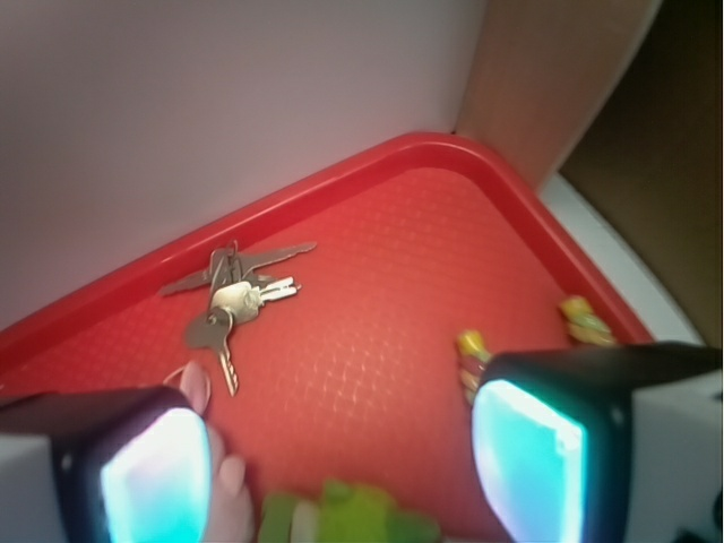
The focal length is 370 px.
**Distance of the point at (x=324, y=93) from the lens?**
approx. 7.5 inches

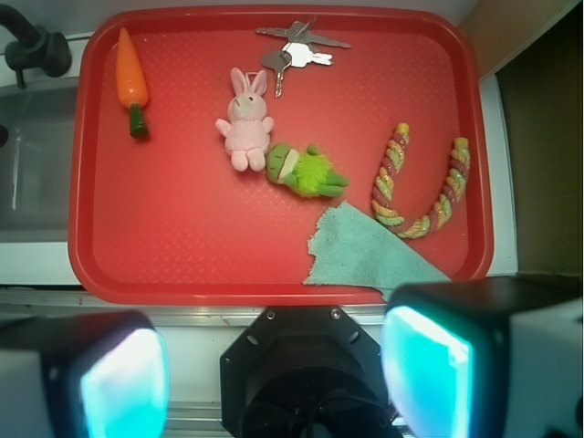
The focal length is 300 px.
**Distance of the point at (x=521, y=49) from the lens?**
approx. 9.4 inches

